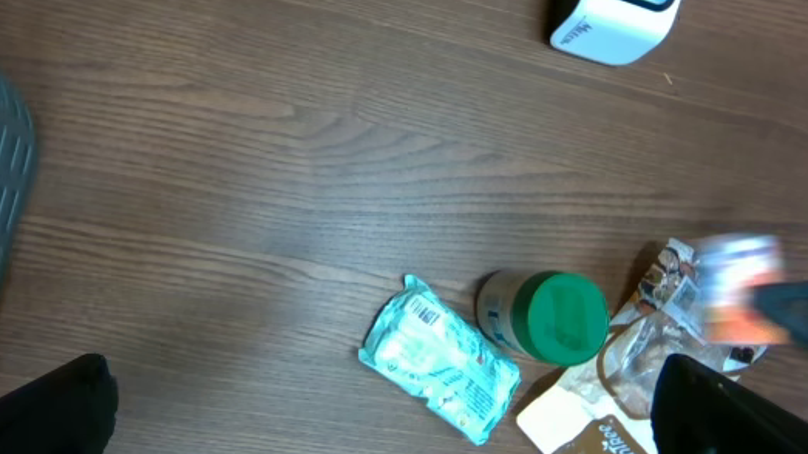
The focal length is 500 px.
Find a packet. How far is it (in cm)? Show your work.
Location: (425, 349)
Edge pixels: (382, 314), (508, 406)
Apparent span = sqrt((508 - 382)**2 + (406 - 314)**2) = 156 px
Real span ~ 12.1 cm
Distance from the camera = focal length * real span / apparent span = 500 * 12.1 / 156 = 38.8 cm
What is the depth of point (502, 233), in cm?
44.0
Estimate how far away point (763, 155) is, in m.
0.51
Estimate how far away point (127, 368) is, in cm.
36.7
